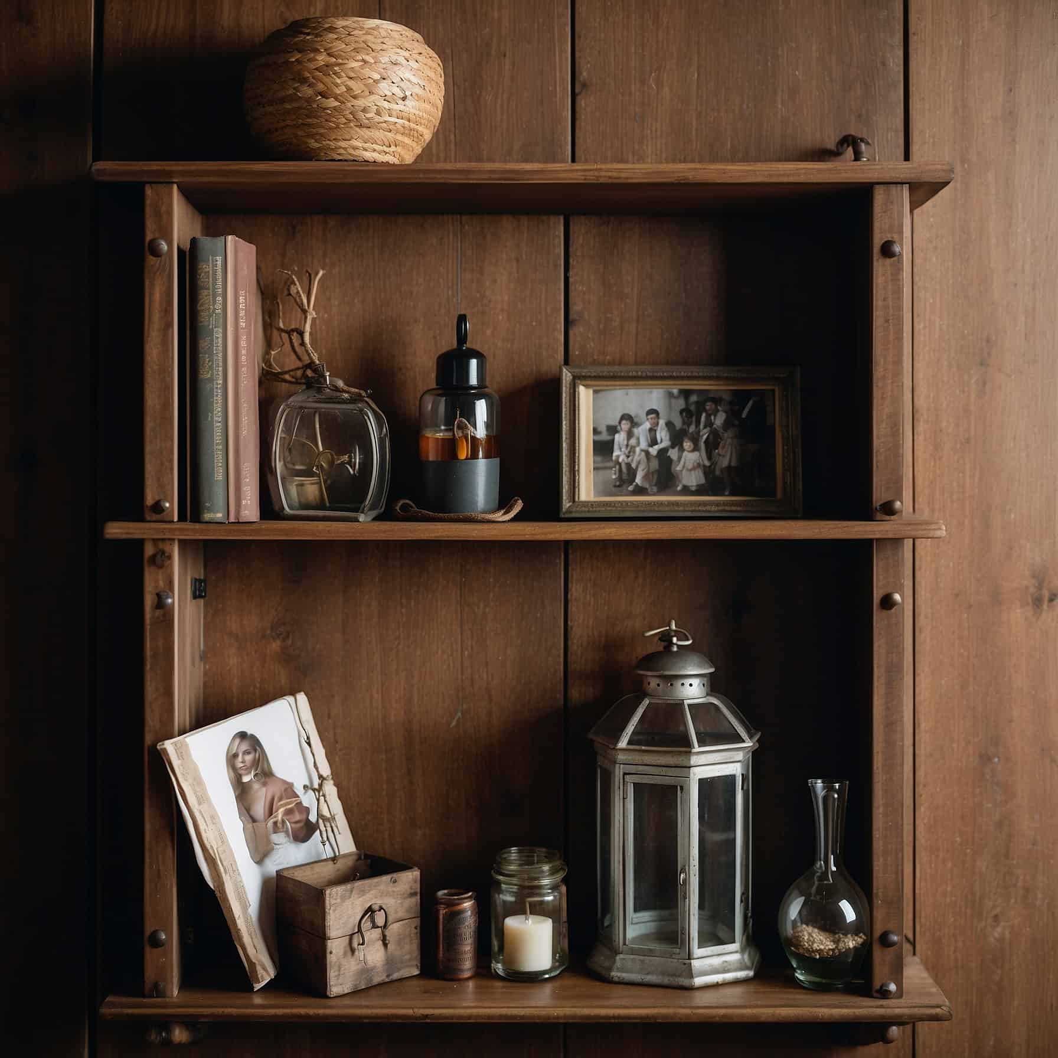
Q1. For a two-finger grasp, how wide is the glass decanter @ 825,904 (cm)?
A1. 7.1

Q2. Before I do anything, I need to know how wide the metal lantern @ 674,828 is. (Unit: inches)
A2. 5.0

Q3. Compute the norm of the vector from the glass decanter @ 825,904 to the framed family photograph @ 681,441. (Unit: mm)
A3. 415

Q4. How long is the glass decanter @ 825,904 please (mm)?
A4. 177

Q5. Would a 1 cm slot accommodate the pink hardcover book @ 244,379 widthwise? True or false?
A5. False.

